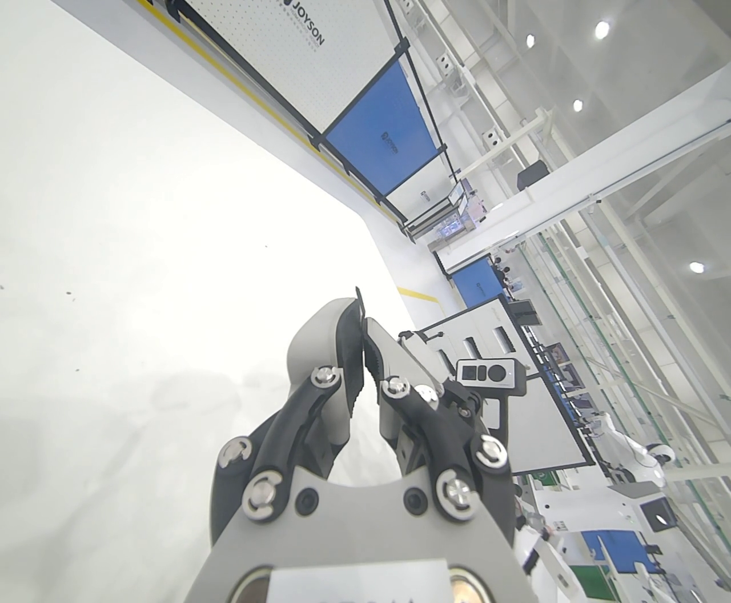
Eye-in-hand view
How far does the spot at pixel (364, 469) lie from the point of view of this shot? Measured from the camera, the spot at pixel (364, 469) is 0.30 m away.
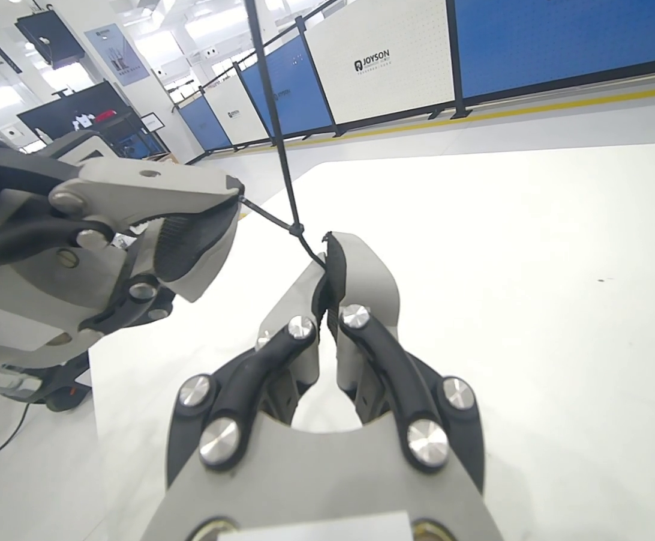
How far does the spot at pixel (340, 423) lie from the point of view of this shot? Measured from the camera, the spot at pixel (340, 423) is 0.20 m away.
